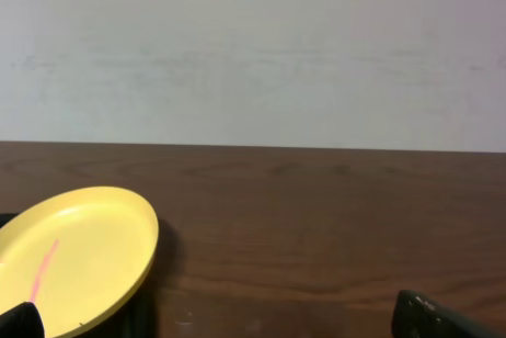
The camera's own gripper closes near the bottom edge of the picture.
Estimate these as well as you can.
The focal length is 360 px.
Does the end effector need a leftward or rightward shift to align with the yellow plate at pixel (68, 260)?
left
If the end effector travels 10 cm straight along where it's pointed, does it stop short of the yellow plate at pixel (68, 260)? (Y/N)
Y
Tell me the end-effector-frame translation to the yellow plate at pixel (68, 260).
14.1 cm to the left / 13.7 cm down / 22.6 cm forward
